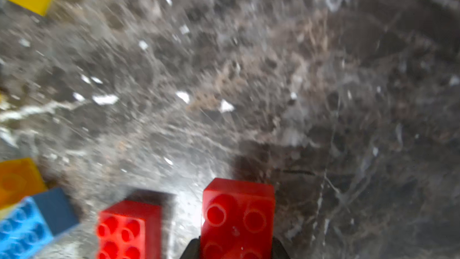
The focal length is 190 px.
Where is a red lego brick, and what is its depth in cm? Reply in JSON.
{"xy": [238, 205], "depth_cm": 8.7}
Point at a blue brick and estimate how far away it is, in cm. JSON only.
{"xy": [21, 234], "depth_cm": 13.0}
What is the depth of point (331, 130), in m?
0.102
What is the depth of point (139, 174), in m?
0.130
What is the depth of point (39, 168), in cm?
14.8
